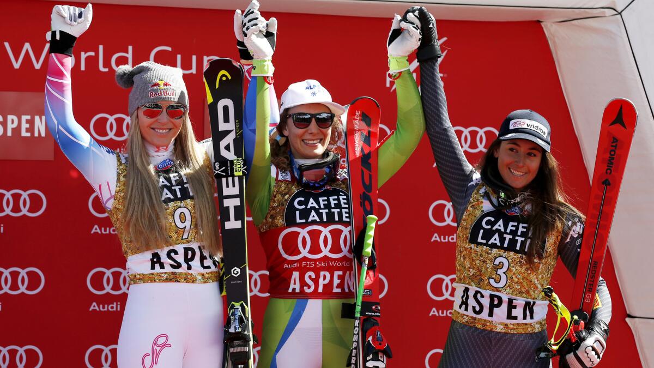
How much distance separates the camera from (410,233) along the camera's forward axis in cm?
877

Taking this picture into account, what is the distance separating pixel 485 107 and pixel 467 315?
10.1 ft

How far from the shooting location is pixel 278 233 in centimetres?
640

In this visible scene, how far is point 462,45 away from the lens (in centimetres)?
890

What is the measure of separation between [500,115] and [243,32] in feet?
9.99

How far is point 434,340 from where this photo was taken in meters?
8.82

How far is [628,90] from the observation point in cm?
827

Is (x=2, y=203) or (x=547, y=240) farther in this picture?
(x=2, y=203)

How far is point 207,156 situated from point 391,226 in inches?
94.0

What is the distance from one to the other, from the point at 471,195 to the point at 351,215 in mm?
563

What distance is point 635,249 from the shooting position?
28.0 ft

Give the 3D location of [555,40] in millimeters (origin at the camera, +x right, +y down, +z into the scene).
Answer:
(1469, -925, 8852)

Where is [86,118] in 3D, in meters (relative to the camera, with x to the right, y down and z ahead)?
(-1.44, -0.39, 8.24)

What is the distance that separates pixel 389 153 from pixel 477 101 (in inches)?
88.5

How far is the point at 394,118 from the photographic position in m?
8.76

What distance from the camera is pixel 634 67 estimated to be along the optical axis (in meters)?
8.24

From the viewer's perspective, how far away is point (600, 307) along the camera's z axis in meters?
6.04

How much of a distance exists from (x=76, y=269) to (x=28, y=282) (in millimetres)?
287

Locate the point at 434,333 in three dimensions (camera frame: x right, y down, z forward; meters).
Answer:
(0.69, 0.96, 8.82)

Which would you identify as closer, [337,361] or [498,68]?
[337,361]

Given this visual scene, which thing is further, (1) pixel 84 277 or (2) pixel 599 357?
(1) pixel 84 277
